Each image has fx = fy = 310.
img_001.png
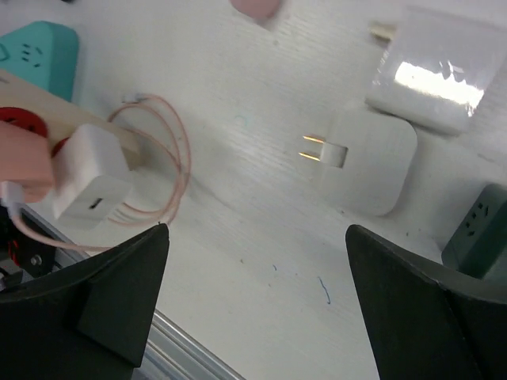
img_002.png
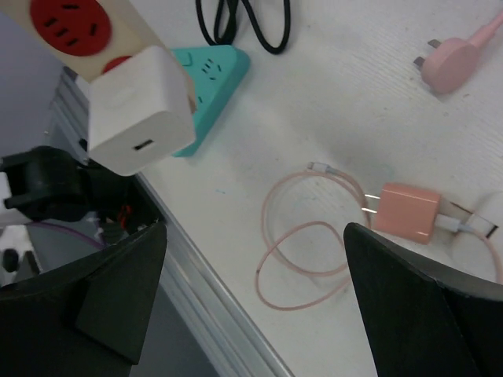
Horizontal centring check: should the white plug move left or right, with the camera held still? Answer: right
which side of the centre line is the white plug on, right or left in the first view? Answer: right
